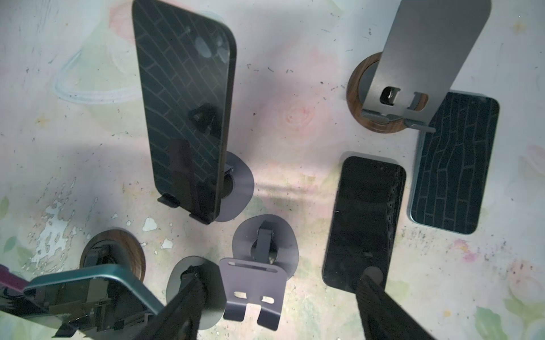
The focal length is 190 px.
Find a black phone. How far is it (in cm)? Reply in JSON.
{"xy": [371, 183], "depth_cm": 22.8}
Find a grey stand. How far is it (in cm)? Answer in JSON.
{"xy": [239, 184], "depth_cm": 25.1}
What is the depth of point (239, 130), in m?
0.256
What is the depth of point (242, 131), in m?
0.256
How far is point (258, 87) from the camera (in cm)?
25.7
